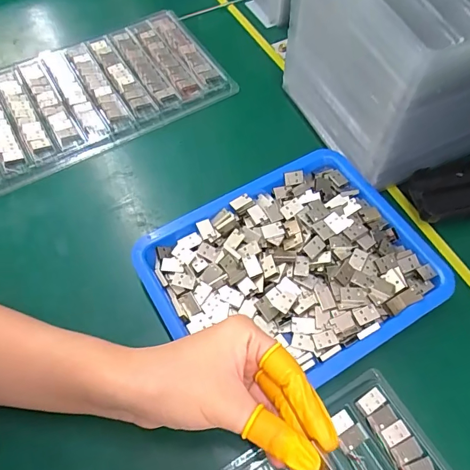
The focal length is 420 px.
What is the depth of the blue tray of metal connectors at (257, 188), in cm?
34.5
